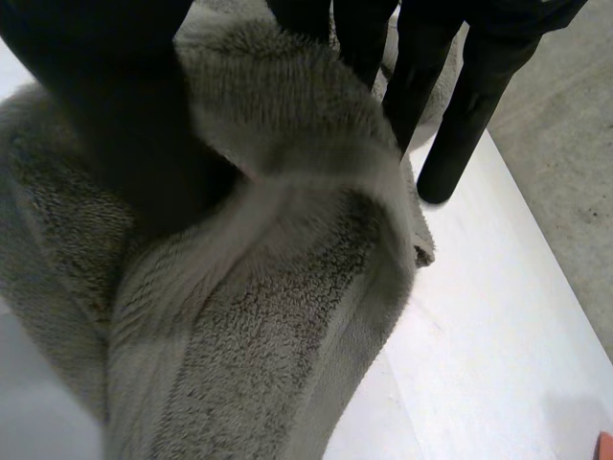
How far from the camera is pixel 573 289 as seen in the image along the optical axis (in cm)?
60.2

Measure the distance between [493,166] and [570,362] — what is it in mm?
301

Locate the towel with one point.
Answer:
(269, 317)

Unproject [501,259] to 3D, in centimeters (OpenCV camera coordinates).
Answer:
(22.1, 3.6, 41.9)

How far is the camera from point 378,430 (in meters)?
0.187

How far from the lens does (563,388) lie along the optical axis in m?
0.377

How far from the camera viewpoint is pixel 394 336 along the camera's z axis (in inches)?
9.00

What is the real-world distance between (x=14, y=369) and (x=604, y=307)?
72.5 cm

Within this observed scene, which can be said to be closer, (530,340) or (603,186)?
(530,340)

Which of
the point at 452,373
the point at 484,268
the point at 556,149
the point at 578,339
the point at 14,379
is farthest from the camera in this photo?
the point at 556,149

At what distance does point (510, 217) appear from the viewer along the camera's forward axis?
0.529 m

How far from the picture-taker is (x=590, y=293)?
0.587 m

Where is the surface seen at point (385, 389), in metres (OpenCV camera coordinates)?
(0.045, 0.088, 0.204)

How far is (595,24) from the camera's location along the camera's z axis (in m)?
0.581

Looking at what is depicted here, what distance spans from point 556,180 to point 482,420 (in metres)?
0.514

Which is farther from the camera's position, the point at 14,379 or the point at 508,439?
the point at 508,439

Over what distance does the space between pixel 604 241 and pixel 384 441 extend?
0.580 metres

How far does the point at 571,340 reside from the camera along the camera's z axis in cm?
47.1
